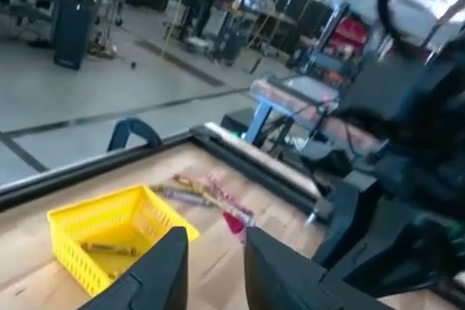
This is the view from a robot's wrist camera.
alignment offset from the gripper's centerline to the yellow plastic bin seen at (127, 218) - left by 4 inches; down by 6 inches
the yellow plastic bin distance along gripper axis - 14 inches
